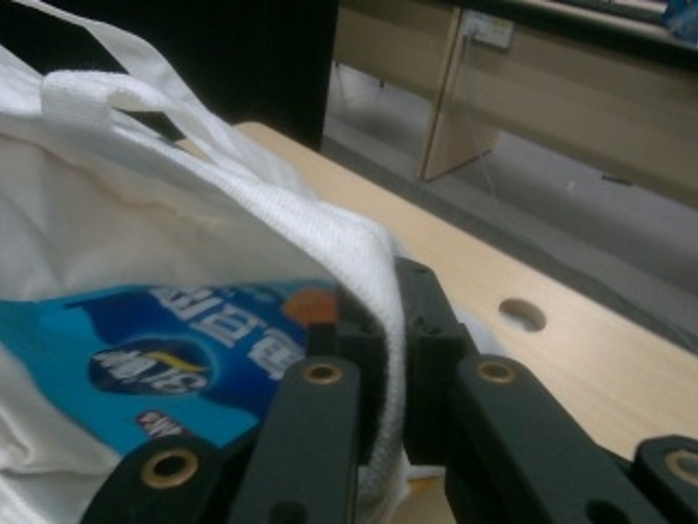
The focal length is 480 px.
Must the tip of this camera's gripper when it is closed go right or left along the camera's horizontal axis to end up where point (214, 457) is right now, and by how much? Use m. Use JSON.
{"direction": "left", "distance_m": 0.021}

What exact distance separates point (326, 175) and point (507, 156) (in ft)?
5.88

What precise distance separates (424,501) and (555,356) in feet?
0.69

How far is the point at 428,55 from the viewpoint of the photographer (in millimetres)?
1699

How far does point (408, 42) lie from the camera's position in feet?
5.65

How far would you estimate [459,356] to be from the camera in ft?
0.25

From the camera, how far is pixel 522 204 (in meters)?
1.94

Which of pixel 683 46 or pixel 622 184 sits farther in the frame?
pixel 622 184

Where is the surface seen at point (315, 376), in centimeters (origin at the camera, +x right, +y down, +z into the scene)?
(-0.5, 1.7, 7.2)

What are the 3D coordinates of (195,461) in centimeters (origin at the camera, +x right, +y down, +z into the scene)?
(-1.8, 2.4, 5.5)

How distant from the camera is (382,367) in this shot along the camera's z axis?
81mm

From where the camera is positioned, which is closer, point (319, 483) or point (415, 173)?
point (319, 483)

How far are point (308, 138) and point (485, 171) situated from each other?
847 millimetres

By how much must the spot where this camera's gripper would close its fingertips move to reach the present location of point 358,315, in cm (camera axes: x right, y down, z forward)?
(-0.4, 0.3, -2.5)

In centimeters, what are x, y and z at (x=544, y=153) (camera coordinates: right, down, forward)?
(94.2, -52.2, 231.3)

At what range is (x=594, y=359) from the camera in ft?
1.54

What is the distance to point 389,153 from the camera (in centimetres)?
213.9

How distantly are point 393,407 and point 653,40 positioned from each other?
1.51 metres

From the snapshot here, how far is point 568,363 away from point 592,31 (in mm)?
1198

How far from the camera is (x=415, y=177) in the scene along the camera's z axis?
2.00 m

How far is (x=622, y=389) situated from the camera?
0.45 metres

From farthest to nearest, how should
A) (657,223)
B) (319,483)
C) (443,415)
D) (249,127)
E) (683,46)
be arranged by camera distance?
(657,223) > (683,46) > (249,127) > (443,415) > (319,483)

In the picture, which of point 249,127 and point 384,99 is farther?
point 384,99

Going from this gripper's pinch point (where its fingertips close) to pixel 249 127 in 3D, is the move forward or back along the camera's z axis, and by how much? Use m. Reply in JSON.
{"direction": "forward", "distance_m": 0.671}

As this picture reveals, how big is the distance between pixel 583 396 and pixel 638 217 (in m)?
1.83

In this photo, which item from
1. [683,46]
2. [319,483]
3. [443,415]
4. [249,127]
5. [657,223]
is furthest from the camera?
[657,223]

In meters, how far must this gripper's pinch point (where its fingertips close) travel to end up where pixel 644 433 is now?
0.41
